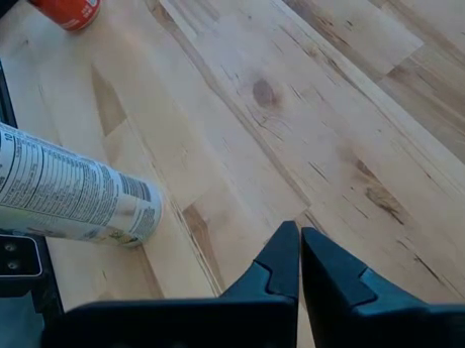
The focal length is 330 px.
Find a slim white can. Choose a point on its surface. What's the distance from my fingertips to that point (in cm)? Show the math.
Where the fingertips would meet: pixel (306, 237), depth ≈ 10.9 cm
Slim white can: pixel (24, 187), depth ≈ 17.6 cm
Forward = object depth - fingertip depth = 17.6 - 10.9 = 6.7 cm
Right of the fingertips ≈ -14.6 cm
Down from the fingertips ≈ -1.5 cm
Straight-line distance = √(forward² + right² + down²) = √(6.7² + (-14.6)² + (-1.5)²) = 16.1 cm
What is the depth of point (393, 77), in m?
0.23
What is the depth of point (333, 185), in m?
0.23
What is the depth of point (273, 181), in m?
0.24
